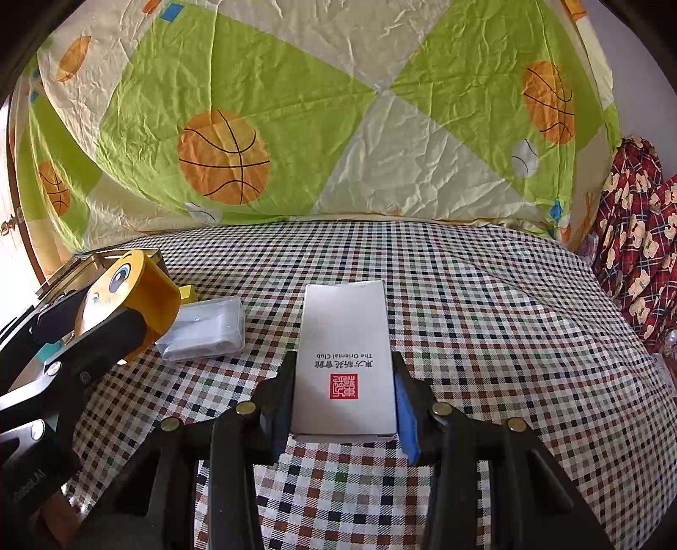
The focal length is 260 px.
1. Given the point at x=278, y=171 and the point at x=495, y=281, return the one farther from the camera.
the point at x=278, y=171
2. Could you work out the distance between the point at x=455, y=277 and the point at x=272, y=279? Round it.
21 cm
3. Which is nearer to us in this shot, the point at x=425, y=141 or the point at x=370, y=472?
the point at x=370, y=472
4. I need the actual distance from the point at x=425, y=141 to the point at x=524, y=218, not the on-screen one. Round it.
23 cm
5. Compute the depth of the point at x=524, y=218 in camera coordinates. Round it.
37 cm
